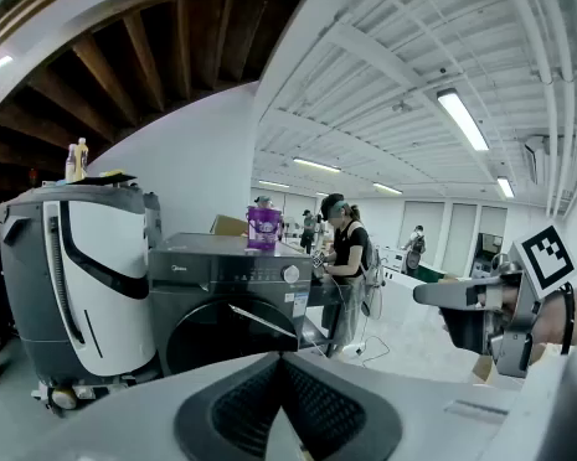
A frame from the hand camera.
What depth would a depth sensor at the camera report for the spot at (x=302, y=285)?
Roughly 704 mm
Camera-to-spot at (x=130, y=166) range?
Roughly 1443 mm
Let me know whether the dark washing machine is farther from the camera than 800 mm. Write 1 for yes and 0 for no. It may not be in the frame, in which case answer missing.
0
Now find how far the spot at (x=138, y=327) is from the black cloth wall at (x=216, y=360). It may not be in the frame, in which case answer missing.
missing
